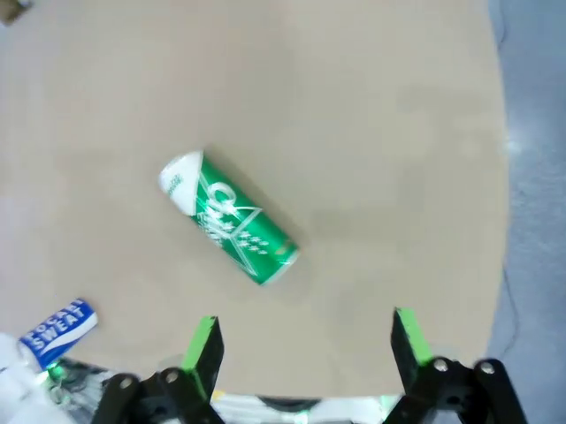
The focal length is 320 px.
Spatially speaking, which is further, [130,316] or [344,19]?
[130,316]

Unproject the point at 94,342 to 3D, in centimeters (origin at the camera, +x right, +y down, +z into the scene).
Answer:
(-28.7, 18.3, 39.2)

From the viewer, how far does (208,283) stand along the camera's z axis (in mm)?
317

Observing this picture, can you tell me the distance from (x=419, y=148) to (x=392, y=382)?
0.250 metres

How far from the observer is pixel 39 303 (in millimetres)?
404

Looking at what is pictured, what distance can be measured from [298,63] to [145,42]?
0.507 ft

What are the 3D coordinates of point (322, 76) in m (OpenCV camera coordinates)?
(0.028, -0.115, 0.241)

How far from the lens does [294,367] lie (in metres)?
0.328

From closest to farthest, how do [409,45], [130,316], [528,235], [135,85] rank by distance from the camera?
1. [409,45]
2. [135,85]
3. [130,316]
4. [528,235]

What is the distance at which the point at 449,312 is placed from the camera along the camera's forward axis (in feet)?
0.910

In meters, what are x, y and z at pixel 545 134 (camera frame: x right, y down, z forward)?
(0.726, -0.238, 0.673)

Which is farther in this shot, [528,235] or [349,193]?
[528,235]

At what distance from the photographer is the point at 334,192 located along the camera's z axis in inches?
10.50

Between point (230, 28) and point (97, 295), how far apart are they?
1.152 feet

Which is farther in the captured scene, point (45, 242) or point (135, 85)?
point (45, 242)

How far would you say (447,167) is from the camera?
242 mm

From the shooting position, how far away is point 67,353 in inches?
16.71

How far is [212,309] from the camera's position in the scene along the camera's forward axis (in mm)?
325

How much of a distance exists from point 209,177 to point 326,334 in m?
0.190

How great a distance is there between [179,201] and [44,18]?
0.341m

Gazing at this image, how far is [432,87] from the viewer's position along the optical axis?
0.225 metres

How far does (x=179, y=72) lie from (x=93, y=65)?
117mm

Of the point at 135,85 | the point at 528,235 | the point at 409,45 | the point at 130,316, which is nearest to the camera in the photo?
the point at 409,45
